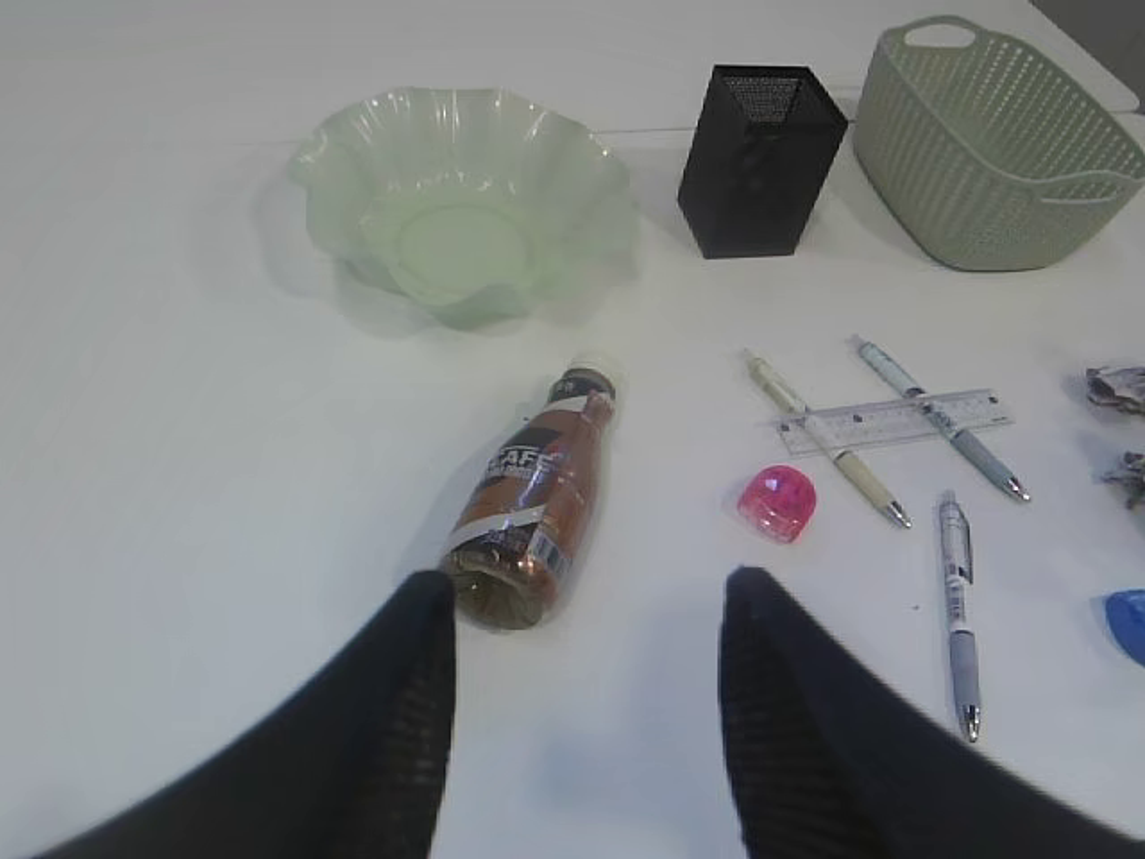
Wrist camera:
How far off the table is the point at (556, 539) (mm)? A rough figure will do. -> 51mm.
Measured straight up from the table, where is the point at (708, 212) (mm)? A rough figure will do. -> 27mm.
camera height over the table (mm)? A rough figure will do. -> 395mm.
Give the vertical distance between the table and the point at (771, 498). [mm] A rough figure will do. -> 16mm.
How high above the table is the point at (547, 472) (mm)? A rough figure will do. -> 56mm.
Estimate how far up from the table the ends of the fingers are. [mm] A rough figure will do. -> 285mm.
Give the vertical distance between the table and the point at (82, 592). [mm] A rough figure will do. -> 0mm.
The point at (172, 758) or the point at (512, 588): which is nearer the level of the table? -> The point at (172, 758).
